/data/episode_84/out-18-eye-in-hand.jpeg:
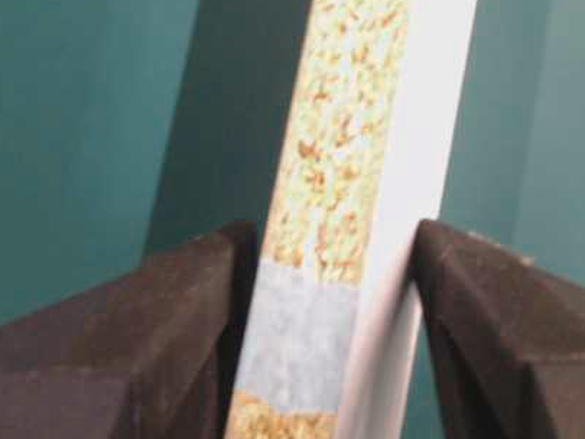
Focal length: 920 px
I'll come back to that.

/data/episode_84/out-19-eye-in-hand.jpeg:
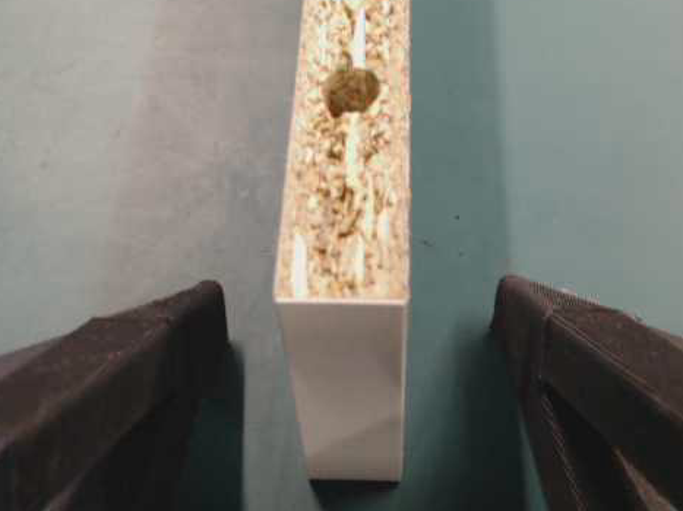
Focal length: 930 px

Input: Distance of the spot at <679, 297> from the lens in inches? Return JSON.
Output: {"value_in": 7.0}
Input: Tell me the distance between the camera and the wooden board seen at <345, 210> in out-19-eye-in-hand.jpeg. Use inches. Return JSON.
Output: {"value_in": 4.5}
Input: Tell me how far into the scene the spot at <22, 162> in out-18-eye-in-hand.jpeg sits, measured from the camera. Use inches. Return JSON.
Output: {"value_in": 8.7}
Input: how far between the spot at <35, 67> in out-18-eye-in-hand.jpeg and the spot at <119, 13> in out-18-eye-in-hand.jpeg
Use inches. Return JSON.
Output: {"value_in": 1.0}
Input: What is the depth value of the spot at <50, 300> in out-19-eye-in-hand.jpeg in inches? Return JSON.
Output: {"value_in": 7.1}
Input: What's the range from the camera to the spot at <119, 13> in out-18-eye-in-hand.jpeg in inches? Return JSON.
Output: {"value_in": 8.7}
